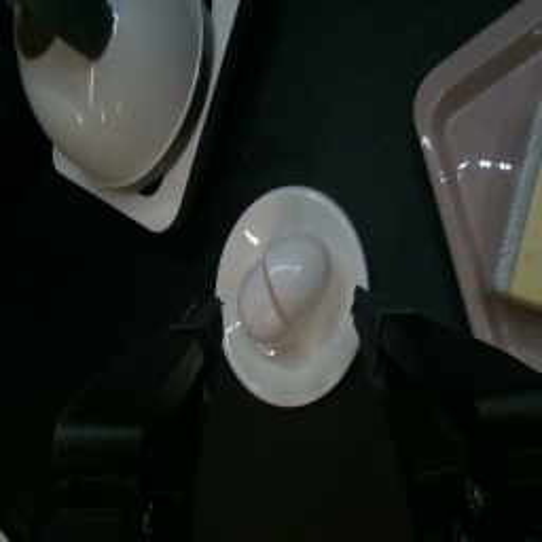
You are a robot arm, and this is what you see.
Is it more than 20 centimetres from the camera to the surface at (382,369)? No
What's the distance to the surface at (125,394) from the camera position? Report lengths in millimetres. Somewhere near 78 millimetres.
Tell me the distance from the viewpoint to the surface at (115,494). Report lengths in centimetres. It's 6.9 centimetres away.
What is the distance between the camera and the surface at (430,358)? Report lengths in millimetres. Roughly 87 millimetres from the viewpoint.
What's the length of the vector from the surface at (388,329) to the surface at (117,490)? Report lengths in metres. ~0.085 metres
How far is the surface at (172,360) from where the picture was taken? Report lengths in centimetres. Roughly 9.3 centimetres.
